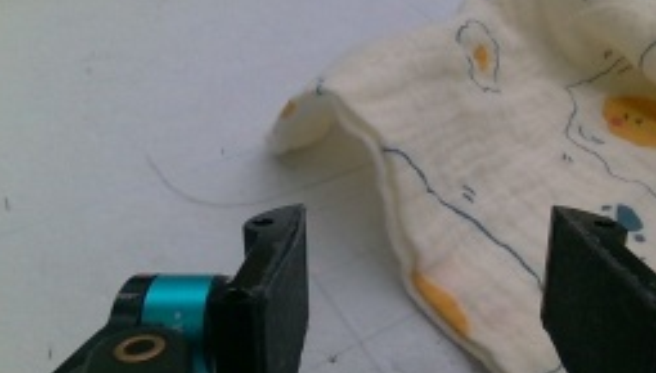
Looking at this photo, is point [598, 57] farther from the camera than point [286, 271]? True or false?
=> true
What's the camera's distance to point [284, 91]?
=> ~22 centimetres
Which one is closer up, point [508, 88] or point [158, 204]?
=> point [158, 204]
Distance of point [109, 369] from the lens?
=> ~6 centimetres
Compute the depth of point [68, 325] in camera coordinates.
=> ~15 centimetres
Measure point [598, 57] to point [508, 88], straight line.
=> ~4 centimetres
